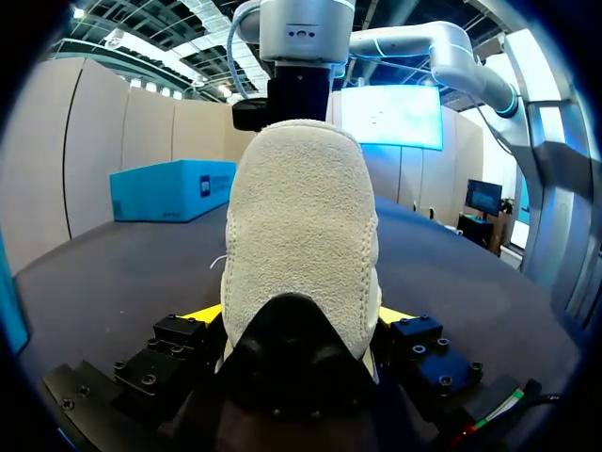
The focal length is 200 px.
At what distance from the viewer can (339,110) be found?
1.979m

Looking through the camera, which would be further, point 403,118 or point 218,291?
point 403,118

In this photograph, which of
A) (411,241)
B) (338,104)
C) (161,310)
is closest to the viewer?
(161,310)

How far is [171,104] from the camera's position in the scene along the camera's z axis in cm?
165.7

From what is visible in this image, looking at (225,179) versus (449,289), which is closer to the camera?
(449,289)

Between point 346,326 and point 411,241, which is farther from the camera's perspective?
point 411,241

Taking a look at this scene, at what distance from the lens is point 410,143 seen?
1486 millimetres

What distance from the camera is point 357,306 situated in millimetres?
72

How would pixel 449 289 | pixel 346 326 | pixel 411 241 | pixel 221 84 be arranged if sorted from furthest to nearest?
pixel 221 84 > pixel 411 241 > pixel 449 289 > pixel 346 326

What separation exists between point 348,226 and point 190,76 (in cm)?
570.5

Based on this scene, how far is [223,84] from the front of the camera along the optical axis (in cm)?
387.1

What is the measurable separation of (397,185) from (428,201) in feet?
1.443

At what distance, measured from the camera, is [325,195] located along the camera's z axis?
0.244 feet

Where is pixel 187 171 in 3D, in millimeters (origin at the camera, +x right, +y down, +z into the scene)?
(-248, -131, 379)

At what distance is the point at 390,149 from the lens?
1949 mm

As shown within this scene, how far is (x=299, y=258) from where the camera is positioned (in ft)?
0.236

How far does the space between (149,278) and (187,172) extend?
0.931ft

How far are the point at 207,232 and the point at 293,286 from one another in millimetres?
320

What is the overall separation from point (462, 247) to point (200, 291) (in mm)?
431

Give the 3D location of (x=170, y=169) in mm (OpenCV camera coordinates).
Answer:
(-283, -137, 358)

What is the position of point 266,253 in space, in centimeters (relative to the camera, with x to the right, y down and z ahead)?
(-1.2, 0.8, 7.3)

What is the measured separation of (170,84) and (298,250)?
5569 millimetres

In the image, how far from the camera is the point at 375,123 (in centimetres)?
163.7
